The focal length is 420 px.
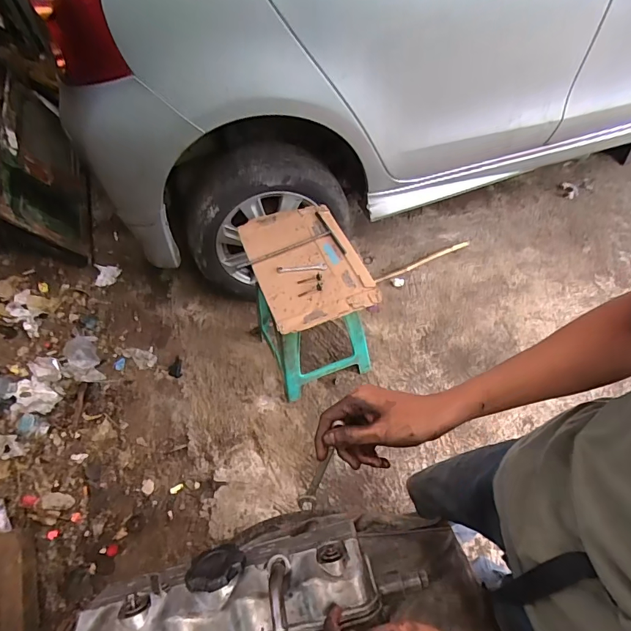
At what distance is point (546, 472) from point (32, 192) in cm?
193.8

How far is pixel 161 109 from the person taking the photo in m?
1.094

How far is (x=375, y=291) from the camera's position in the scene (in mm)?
1105

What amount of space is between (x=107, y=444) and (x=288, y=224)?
921 millimetres

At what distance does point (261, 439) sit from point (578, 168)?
182.7cm

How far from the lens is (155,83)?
113.6cm

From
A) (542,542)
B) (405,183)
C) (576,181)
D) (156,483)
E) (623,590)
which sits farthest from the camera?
(576,181)

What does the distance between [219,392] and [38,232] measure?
0.905 m

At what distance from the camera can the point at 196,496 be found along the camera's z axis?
125.2 cm

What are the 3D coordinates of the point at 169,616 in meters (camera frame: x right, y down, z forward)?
(-0.147, 0.304, 0.390)

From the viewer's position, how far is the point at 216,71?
1141 mm

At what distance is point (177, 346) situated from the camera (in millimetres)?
1579

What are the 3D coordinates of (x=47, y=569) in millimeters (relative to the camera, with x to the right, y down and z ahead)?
(-755, 722, 1110)

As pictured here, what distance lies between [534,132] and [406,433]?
137.5 cm

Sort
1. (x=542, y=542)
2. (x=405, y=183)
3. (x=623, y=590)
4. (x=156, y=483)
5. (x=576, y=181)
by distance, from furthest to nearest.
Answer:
(x=576, y=181) > (x=405, y=183) > (x=156, y=483) > (x=542, y=542) > (x=623, y=590)

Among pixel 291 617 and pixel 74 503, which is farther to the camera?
pixel 74 503

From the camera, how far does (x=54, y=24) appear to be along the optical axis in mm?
1044

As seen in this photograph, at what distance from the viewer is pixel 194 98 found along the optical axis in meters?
1.160

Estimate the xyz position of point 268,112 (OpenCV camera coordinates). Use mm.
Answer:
(-120, -507, 1127)

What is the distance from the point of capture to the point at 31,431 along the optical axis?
1.308 metres

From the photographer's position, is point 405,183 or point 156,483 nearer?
point 156,483

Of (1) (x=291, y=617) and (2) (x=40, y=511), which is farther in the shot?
(2) (x=40, y=511)

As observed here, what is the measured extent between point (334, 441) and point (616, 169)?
2.154 metres
